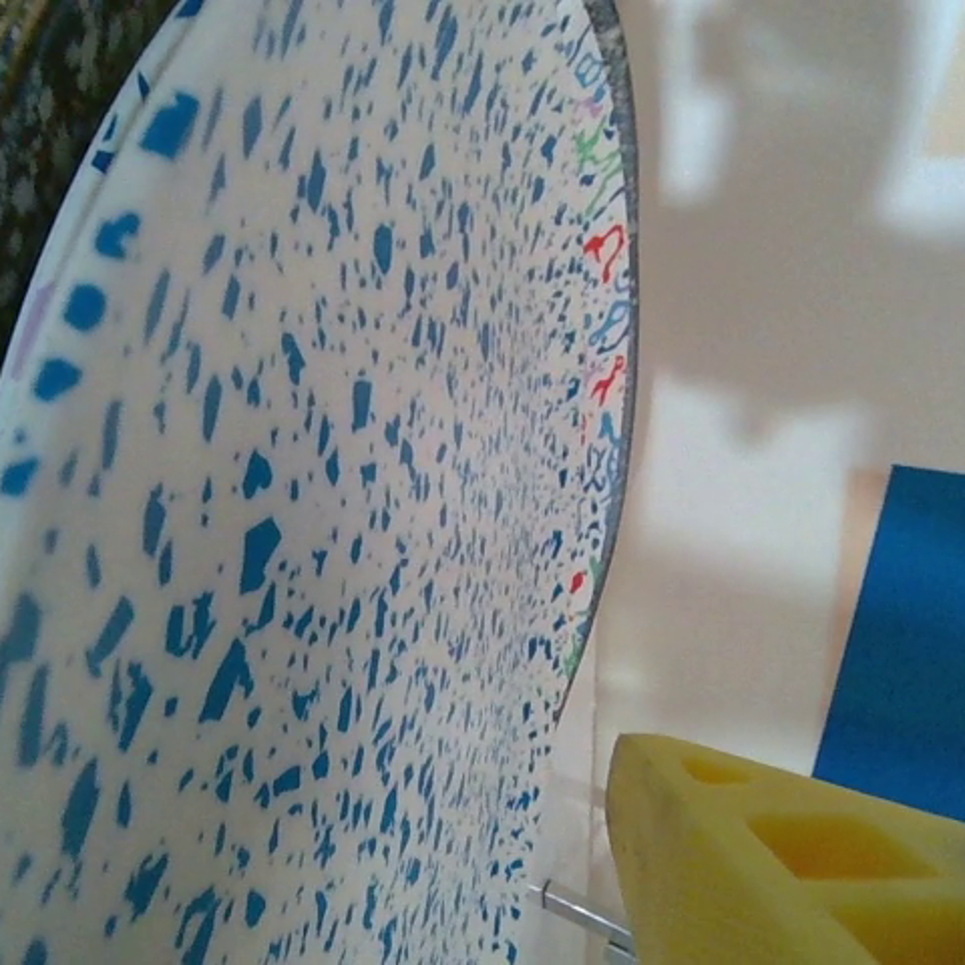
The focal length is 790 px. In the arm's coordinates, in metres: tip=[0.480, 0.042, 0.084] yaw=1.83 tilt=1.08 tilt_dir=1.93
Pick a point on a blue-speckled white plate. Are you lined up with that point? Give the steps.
Blue-speckled white plate: at (338, 461)
Going straight down, the gripper lands at: (193, 703)
Error right in the picture ~ 0.040 m
Error up in the picture ~ 0.022 m
Picture right, in the arm's axes = (cos(yaw), sin(yaw)) = (cos(1.83), sin(1.83)) = (-0.256, 0.967)
Picture up, in the arm's axes = (-sin(yaw), cos(yaw)) = (-0.967, -0.256)
Move = error right * picture right + error up * picture up = 0.040 * (-0.256, 0.967) + 0.022 * (-0.967, -0.256) = (-0.032, 0.033) m
Target = tip + move = (0.480, 0.042) + (-0.032, 0.033) = (0.448, 0.075) m
Distance to move = sqrt((-0.032)**2 + 0.033**2) = 0.046 m
Lined up (within 0.02 m)? 0.046 >= 0.02, so no
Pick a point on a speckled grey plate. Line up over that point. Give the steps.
Speckled grey plate: at (61, 59)
Going straight down, the gripper lands at: (193, 703)
Error right in the picture ~ -0.007 m
Error up in the picture ~ 0.077 m
Picture right, in the arm's axes = (cos(yaw), sin(yaw)) = (cos(1.83), sin(1.83)) = (-0.256, 0.967)
Picture up, in the arm's axes = (-sin(yaw), cos(yaw)) = (-0.967, -0.256)
Move = error right * picture right + error up * picture up = -0.007 * (-0.256, 0.967) + 0.077 * (-0.967, -0.256) = (-0.073, -0.026) m
Target = tip + move = (0.480, 0.042) + (-0.073, -0.026) = (0.407, 0.016) m
Distance to move = sqrt((-0.073)**2 + (-0.026)**2) = 0.077 m
Already lined up (within 0.02 m)? 0.077 >= 0.02, so no
